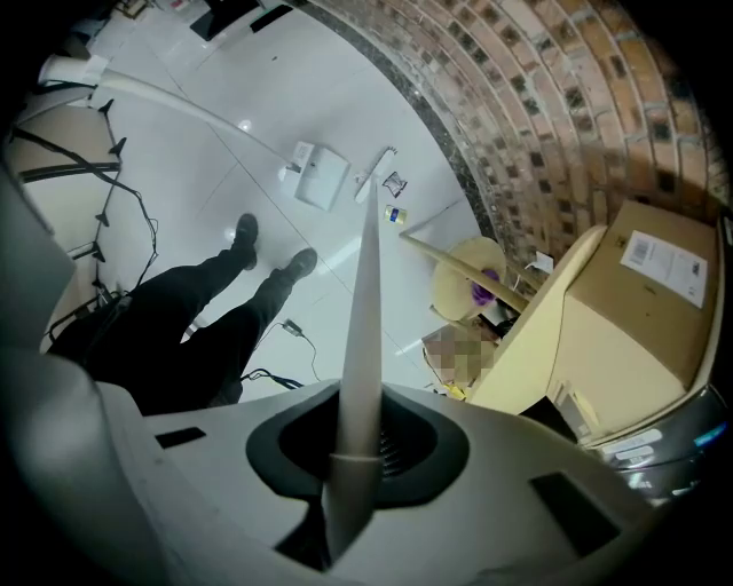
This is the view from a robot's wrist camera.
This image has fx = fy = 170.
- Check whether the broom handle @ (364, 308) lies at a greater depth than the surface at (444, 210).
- nope
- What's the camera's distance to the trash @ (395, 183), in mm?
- approximately 706 millimetres
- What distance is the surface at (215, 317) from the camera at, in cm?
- approximately 93.5 centimetres
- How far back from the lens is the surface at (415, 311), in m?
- approximately 1.012 metres
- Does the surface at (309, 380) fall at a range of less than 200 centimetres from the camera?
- yep
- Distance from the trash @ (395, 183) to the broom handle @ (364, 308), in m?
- approximately 0.794 metres
